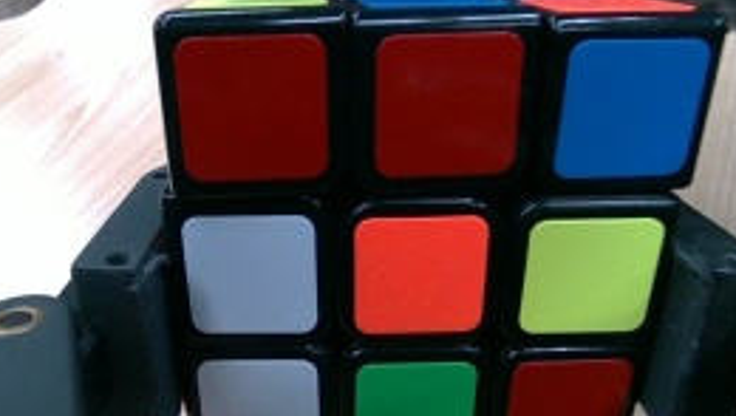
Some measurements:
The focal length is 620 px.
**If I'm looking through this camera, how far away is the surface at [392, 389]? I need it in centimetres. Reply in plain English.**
Along the camera's viewing axis, the surface at [392, 389] is 8.5 centimetres out.

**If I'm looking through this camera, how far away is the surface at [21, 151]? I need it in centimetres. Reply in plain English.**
Along the camera's viewing axis, the surface at [21, 151] is 30.3 centimetres out.

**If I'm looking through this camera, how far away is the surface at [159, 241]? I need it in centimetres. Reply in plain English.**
Along the camera's viewing axis, the surface at [159, 241] is 8.1 centimetres out.

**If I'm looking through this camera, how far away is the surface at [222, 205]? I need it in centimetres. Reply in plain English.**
Along the camera's viewing axis, the surface at [222, 205] is 7.6 centimetres out.

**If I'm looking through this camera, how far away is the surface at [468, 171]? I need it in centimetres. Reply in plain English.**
Along the camera's viewing axis, the surface at [468, 171] is 7.5 centimetres out.

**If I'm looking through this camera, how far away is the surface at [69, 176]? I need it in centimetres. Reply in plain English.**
Along the camera's viewing axis, the surface at [69, 176] is 28.3 centimetres out.

